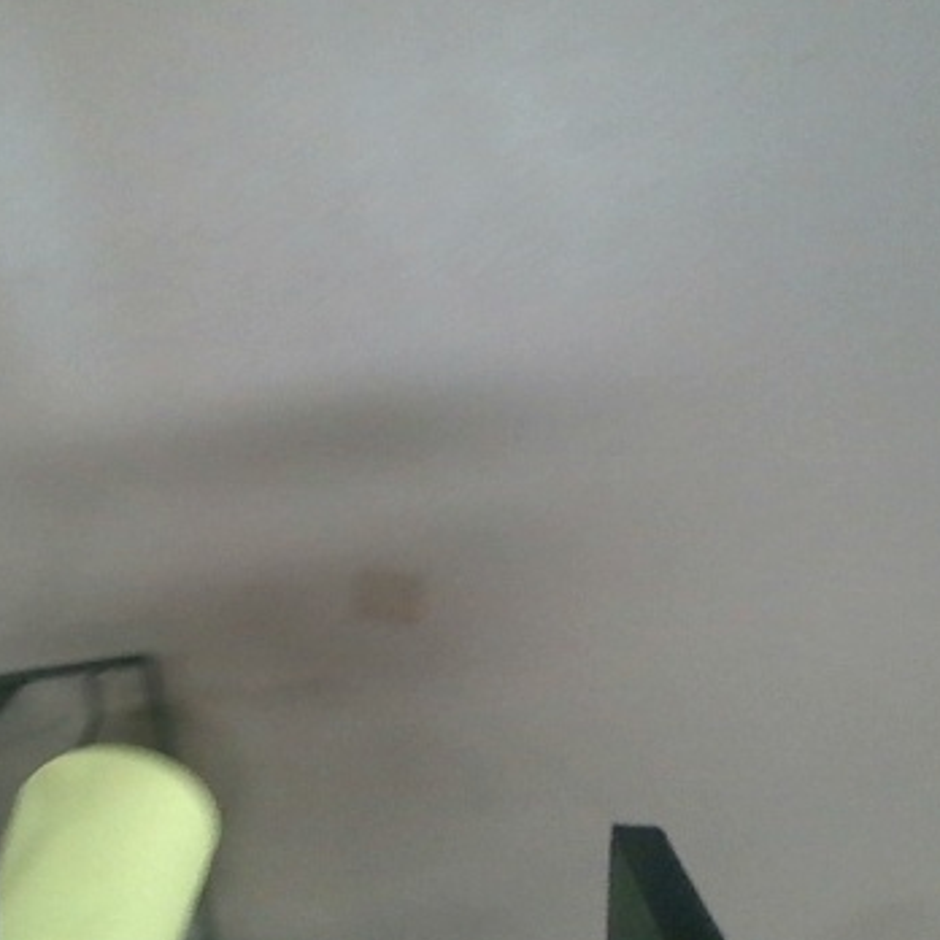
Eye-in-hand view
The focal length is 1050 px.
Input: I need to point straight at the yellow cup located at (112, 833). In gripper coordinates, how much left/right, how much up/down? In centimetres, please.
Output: 6.7 centimetres to the left, then 6.6 centimetres down.
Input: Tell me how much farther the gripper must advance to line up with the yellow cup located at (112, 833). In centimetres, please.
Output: 14.0 centimetres.
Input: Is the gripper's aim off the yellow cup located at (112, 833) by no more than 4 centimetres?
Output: No.
